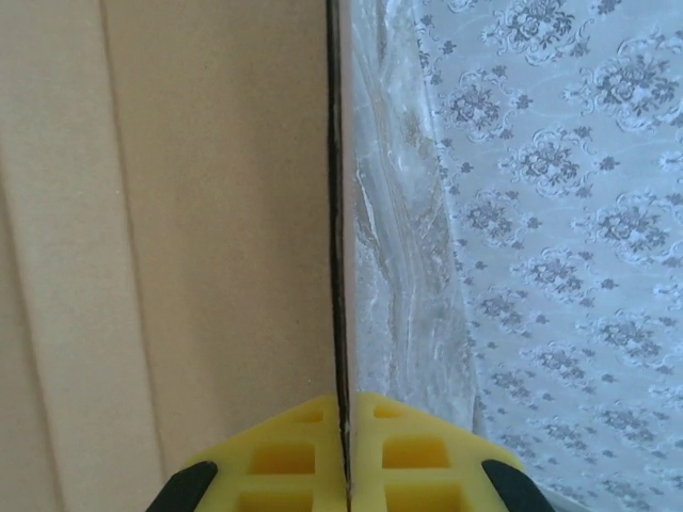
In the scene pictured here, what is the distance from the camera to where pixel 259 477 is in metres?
0.061

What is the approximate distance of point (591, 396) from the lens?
457 millimetres

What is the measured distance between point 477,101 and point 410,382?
0.286m

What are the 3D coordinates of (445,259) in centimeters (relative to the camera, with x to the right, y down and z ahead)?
(11.1, 0.3, 45.1)

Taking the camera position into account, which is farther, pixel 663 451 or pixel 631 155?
pixel 663 451

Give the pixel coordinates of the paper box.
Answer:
(193,213)

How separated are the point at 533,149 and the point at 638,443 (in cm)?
33.9

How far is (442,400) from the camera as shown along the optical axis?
48.4cm

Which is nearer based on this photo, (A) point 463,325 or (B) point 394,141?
(B) point 394,141

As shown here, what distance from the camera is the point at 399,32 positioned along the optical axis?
358 mm

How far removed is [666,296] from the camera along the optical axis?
1.168 feet

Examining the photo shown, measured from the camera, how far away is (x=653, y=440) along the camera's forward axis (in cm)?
43.1

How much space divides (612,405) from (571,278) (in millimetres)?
158

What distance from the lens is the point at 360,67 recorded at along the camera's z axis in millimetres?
331

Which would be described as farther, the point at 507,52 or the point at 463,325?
the point at 463,325

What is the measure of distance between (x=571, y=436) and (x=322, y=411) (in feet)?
1.782

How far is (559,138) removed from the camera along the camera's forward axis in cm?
35.5

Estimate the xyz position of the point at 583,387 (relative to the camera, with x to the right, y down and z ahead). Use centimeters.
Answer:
(26.7, 14.6, 45.9)
